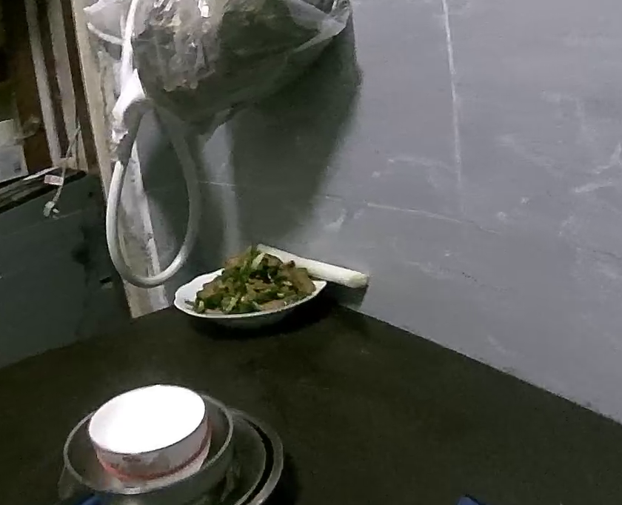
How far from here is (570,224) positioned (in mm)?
434

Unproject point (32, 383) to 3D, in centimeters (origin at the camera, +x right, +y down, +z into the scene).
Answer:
(-33.9, 14.7, 58.8)

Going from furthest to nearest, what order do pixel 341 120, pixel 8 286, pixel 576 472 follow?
pixel 8 286, pixel 341 120, pixel 576 472

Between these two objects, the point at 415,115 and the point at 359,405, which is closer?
the point at 359,405

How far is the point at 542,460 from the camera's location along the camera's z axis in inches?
15.01

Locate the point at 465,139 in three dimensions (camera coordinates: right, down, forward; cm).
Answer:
(14.7, -11.3, 50.6)

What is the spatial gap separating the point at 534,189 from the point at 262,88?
0.34 metres

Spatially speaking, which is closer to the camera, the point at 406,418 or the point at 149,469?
the point at 149,469

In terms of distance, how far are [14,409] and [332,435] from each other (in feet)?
1.19

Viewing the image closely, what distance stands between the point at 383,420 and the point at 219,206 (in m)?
0.58

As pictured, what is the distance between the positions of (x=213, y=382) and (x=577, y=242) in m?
0.38

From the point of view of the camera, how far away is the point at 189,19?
1.879 feet

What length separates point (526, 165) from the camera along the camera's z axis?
0.46 metres

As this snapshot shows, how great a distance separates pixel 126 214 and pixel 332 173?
472mm

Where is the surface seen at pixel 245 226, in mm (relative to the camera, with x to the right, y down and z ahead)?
(-106, -44, 889)

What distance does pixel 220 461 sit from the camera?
342 mm

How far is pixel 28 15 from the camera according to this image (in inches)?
69.15

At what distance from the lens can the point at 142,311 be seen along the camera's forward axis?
40.52 inches

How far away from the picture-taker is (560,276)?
17.84 inches

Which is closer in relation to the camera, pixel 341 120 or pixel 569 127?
pixel 569 127

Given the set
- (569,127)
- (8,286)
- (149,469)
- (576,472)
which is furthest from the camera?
(8,286)

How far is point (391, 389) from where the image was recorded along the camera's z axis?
50.8 centimetres

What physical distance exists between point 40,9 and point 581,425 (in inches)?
83.95
